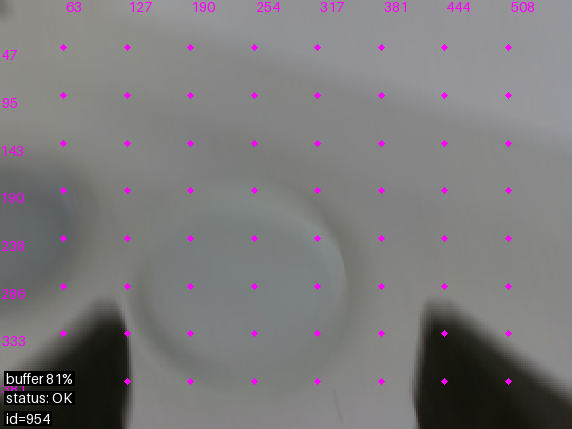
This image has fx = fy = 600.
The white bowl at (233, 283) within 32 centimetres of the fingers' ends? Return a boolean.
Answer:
false
